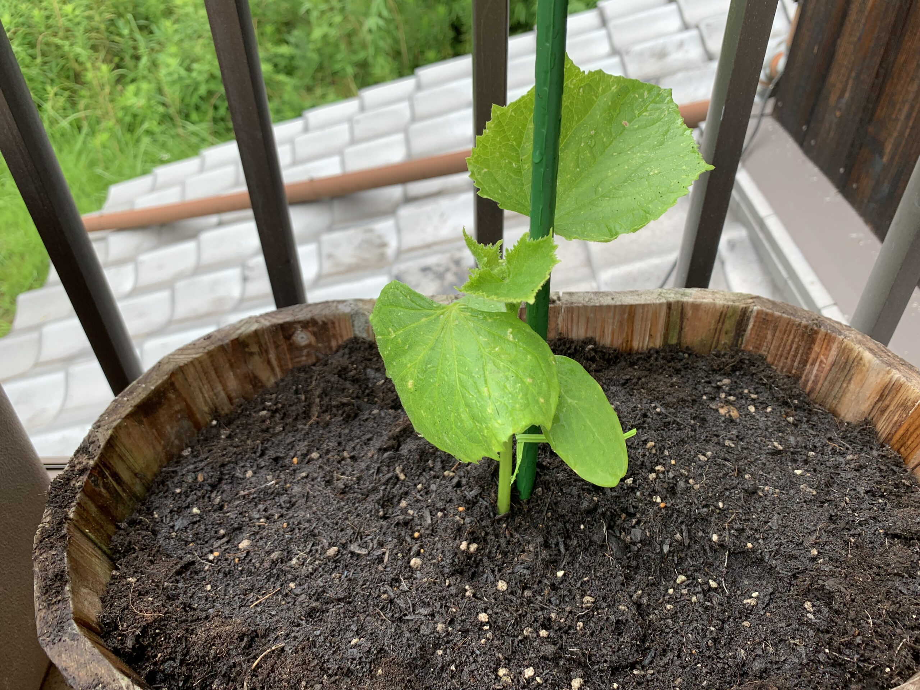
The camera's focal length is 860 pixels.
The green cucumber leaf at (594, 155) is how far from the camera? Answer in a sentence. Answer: The green cucumber leaf at (594, 155) has a depth from the camera of 42.2 cm.
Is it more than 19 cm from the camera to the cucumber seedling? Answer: yes
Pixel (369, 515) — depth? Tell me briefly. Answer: The range from the camera to pixel (369, 515) is 51.3 cm.
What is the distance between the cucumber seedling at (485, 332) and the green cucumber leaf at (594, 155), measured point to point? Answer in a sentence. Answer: As the crow flies, the cucumber seedling at (485, 332) to the green cucumber leaf at (594, 155) is 10.5 cm.
